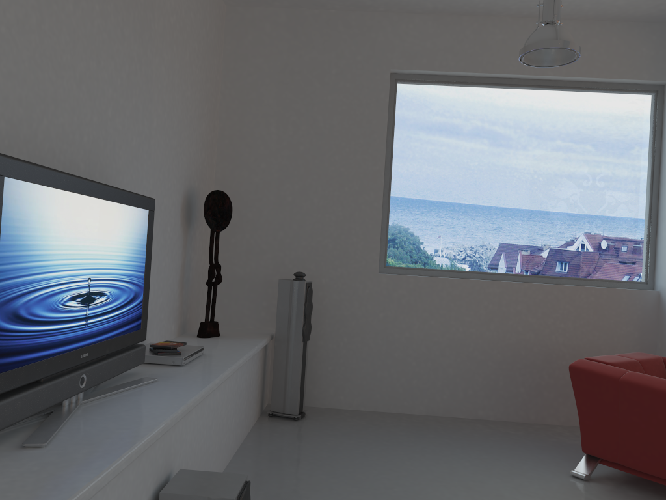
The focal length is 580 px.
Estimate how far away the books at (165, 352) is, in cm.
337.0
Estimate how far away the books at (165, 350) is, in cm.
336.9
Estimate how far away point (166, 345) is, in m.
3.413
